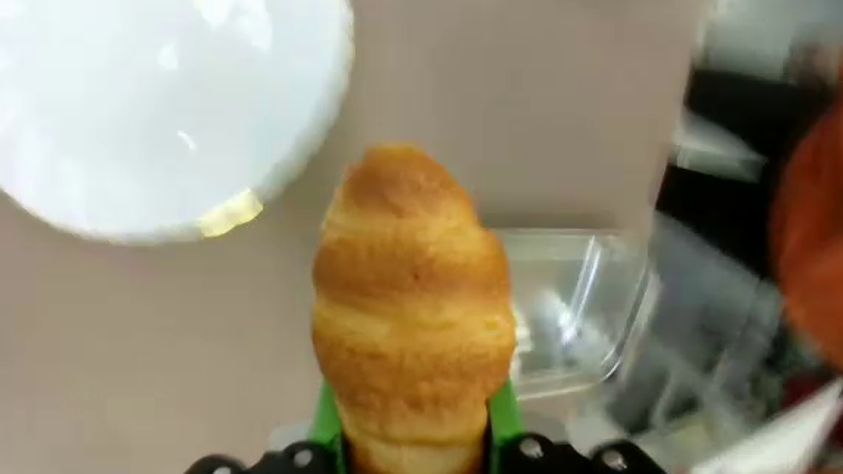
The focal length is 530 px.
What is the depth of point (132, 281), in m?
0.301
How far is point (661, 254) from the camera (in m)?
1.799
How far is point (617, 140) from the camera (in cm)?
37.9
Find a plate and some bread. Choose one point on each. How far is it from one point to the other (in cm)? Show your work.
Plate: at (146, 41), depth ~ 24.3 cm
Bread: at (413, 313), depth ~ 10.4 cm
Gap in the image plane ~ 17.8 cm
Depth gap = 24.3 - 10.4 = 13.9 cm
Distance = sqrt(gap in the image plane**2 + depth gap**2) = sqrt(17.8**2 + 13.9**2) = 22.6 cm
